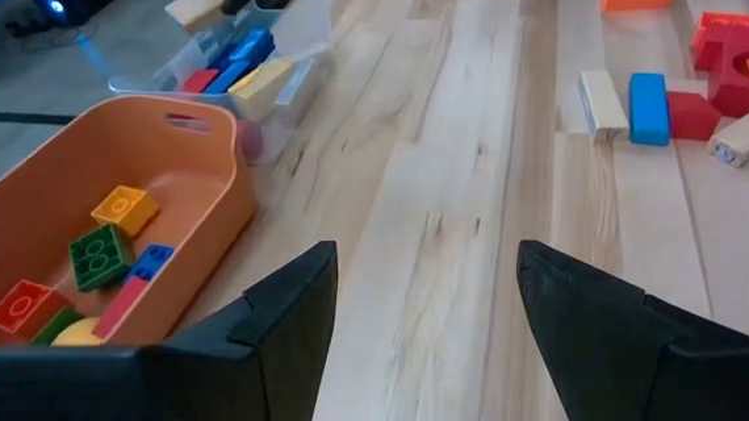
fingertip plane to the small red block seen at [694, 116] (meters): 0.226
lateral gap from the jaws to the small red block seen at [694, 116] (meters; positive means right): +0.224
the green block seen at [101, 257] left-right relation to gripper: left
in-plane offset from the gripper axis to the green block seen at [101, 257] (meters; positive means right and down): -0.214, +0.093
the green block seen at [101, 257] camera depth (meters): 0.299
